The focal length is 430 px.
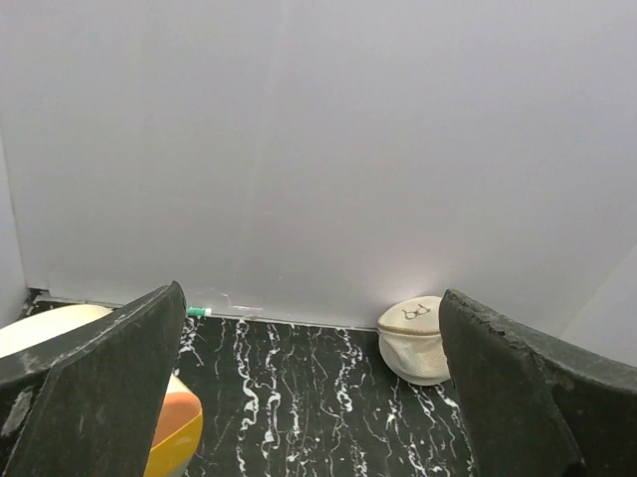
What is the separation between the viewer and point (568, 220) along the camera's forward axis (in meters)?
0.867

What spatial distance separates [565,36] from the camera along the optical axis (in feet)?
2.145

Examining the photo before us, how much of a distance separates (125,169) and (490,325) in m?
0.698

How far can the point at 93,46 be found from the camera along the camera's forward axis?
58.4 centimetres

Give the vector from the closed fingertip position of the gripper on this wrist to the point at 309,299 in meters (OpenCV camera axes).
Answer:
(-0.017, 0.108, 0.752)

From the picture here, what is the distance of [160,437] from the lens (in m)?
0.448

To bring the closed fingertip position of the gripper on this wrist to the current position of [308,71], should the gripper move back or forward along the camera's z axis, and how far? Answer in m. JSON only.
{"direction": "forward", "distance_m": 0.491}

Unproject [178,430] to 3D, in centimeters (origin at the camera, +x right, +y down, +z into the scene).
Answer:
(-15.4, 21.2, 46.8)

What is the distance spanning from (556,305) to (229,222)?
0.783m

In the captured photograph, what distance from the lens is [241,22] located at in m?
0.590

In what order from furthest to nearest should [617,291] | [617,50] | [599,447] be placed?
[617,291]
[617,50]
[599,447]

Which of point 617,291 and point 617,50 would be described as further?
point 617,291

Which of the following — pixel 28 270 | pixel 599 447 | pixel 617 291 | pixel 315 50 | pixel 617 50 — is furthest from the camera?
pixel 617 291

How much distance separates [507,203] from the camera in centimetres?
82.5

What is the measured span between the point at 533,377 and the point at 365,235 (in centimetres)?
74.8

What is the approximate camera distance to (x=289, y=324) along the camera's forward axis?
2.914 feet

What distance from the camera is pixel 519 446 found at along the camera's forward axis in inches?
3.49

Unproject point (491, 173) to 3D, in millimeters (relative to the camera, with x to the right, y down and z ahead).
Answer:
(314, -118, 783)

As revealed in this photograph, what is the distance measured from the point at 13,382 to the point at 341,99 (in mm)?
655

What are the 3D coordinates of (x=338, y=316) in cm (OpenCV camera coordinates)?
(4.4, 16.8, 92.2)

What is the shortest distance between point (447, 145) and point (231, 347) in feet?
1.745

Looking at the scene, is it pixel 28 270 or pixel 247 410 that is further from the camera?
pixel 28 270

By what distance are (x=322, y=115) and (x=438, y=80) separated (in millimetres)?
188

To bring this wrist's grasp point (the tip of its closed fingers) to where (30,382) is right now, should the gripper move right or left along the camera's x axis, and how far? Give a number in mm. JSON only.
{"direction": "left", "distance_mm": 44}

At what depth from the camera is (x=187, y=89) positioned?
63.5 cm

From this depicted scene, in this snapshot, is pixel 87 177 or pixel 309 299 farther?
pixel 309 299

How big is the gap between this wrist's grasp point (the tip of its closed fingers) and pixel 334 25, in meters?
0.561
